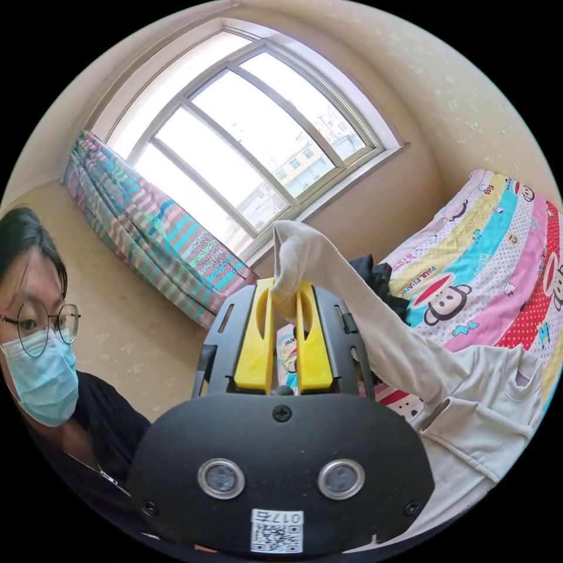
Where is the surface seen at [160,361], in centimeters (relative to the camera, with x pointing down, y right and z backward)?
(53.7, -87.8, -94.1)

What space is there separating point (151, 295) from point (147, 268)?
0.361 m

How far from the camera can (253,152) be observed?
0.941 metres

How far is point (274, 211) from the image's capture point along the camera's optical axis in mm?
1171

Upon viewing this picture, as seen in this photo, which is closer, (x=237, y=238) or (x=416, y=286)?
(x=416, y=286)

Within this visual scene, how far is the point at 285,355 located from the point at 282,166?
1228mm

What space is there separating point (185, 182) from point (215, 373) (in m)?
1.445

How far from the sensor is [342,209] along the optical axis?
957 millimetres

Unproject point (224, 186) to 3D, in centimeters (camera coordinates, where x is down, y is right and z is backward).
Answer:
(-76.0, -42.1, -105.6)

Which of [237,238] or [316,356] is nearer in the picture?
[316,356]

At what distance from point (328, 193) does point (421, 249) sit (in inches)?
28.22

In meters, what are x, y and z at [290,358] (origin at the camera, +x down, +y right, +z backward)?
(0.307, 0.042, -0.683)

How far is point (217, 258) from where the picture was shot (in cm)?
102.2

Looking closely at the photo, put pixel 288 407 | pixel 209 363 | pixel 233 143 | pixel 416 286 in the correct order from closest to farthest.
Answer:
pixel 288 407 → pixel 209 363 → pixel 416 286 → pixel 233 143

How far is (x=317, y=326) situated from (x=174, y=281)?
115.8 cm

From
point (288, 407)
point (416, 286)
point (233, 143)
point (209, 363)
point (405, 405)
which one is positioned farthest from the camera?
point (233, 143)

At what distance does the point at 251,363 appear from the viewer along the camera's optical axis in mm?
66

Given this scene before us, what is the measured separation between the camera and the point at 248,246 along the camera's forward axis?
1.255m

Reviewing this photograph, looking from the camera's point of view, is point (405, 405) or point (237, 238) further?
point (237, 238)

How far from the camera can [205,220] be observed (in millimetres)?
1148

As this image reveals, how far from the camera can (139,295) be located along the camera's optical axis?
1.017 metres

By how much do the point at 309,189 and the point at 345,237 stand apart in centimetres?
44.0

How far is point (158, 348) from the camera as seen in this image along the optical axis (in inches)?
38.62
